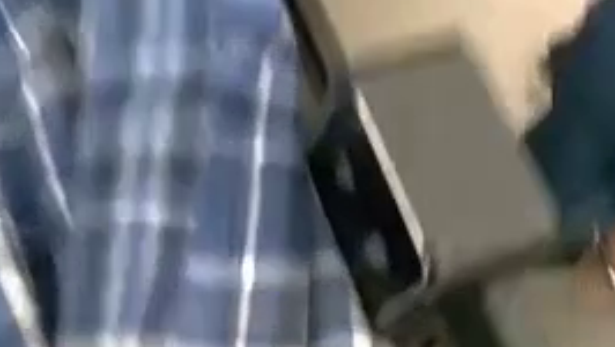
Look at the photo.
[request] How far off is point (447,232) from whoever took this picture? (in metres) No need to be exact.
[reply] Depth: 0.13 m.
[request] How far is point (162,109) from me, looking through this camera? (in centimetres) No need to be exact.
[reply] Point (162,109) sits about 16 cm away.
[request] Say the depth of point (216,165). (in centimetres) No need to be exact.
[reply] It's about 17 cm away.
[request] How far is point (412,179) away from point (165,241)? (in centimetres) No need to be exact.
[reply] Straight line: 5 cm.
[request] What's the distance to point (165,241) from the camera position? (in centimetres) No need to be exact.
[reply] Its depth is about 16 cm.
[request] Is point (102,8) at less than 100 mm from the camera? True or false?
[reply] False.
